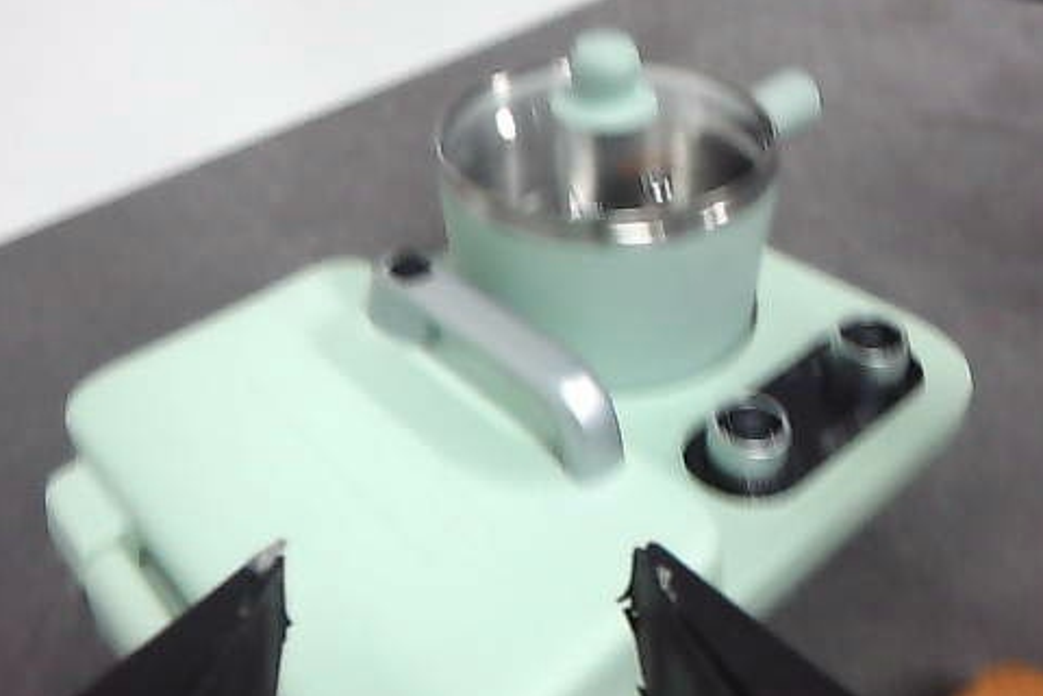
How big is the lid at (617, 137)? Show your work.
True span ≈ 15.5 cm
Opposite edges: (440, 137), (774, 137)
Span in the image = 774 − 440 = 334 px
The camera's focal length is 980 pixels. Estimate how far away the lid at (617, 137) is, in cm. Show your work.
Distance from the camera = focal length × true span / span in the image = 980 × 15.5 / 334 = 45.5 cm
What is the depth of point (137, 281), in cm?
65.9
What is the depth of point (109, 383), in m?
0.437
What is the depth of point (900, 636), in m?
0.411
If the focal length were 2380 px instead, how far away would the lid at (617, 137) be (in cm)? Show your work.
Distance from the camera = focal length × true span / span in the image = 2380 × 15.5 / 334 = 110.4 cm
